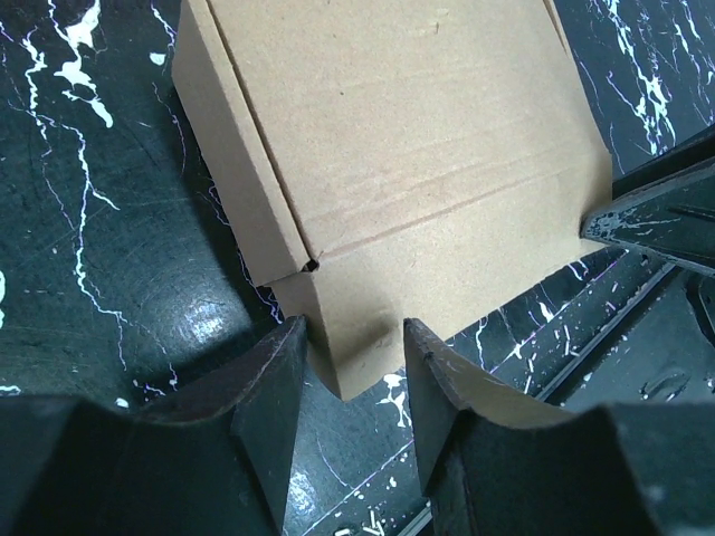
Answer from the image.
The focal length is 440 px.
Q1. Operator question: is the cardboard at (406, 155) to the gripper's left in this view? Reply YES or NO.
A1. NO

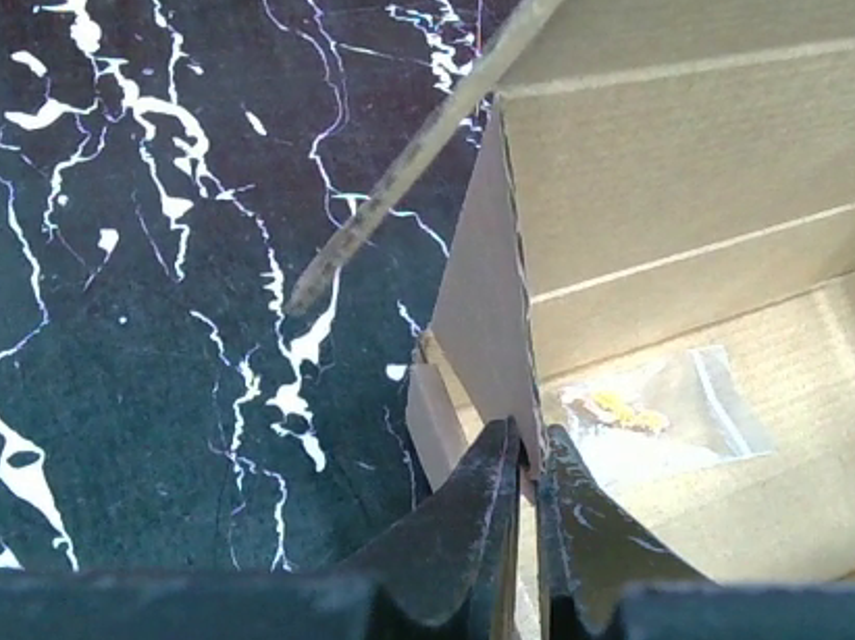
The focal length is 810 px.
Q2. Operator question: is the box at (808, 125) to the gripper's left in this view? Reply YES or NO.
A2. NO

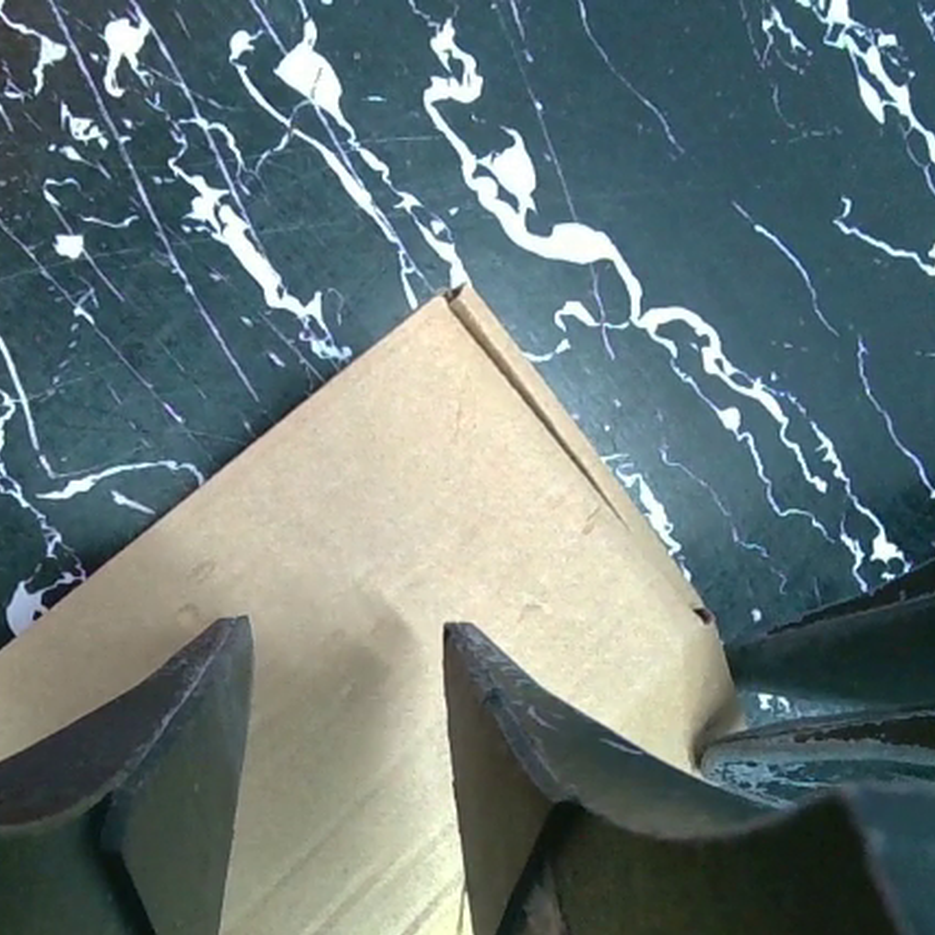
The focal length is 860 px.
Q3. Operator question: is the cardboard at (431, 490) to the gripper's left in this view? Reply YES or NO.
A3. NO

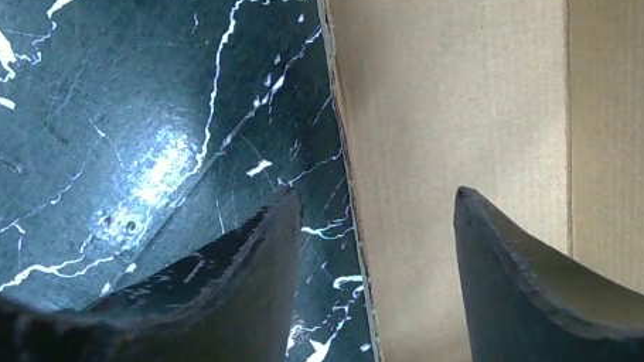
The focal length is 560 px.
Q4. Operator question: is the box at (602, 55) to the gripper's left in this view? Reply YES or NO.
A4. NO

